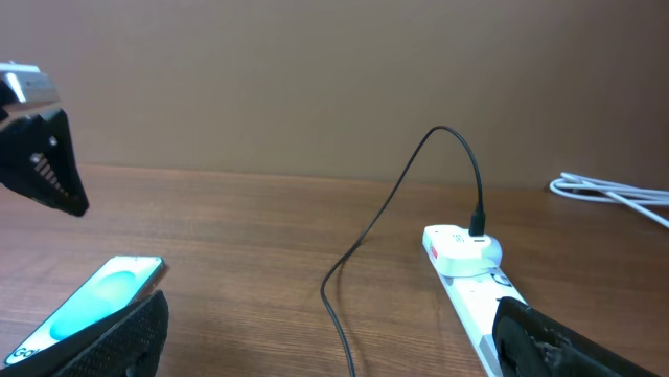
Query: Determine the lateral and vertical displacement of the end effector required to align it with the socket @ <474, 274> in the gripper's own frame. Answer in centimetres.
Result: In the gripper frame, pointing the fingers straight at the socket @ <474, 274> calls for a shift of 14.6 centimetres to the right and 15.6 centimetres down.
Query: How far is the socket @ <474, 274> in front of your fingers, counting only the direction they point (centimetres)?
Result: The forward distance from the fingertips along the gripper's pointing direction to the socket @ <474, 274> is 21.0 centimetres.
